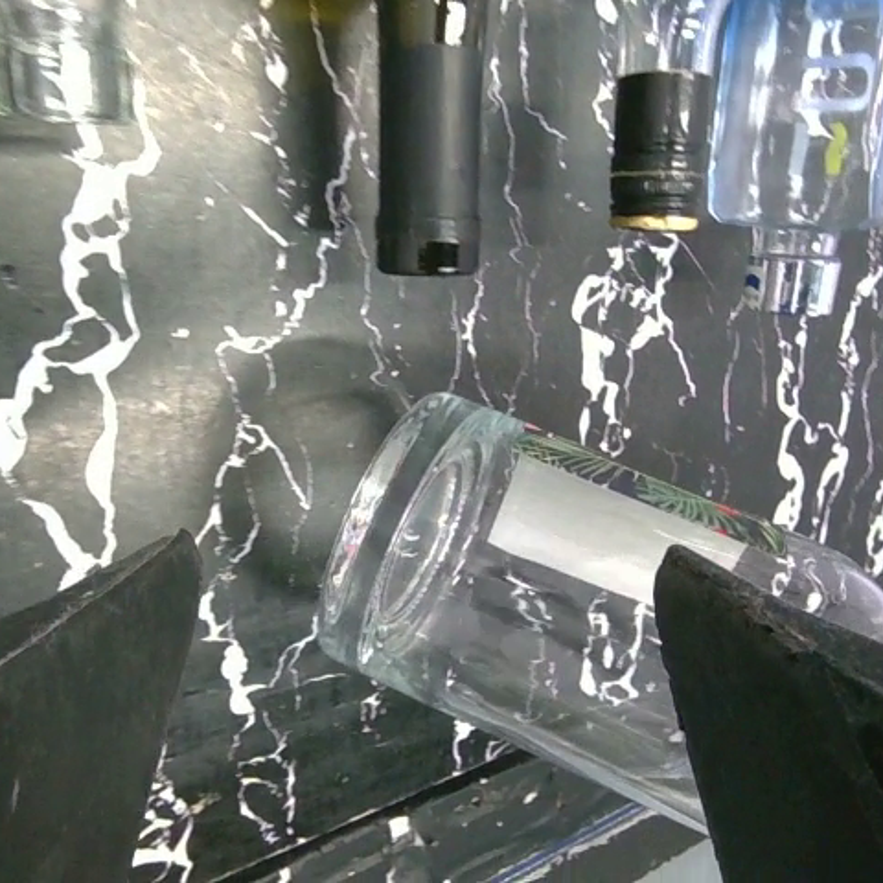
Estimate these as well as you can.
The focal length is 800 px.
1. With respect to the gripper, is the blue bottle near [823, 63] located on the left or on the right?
Right
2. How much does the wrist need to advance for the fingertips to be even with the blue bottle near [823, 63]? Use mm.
197 mm
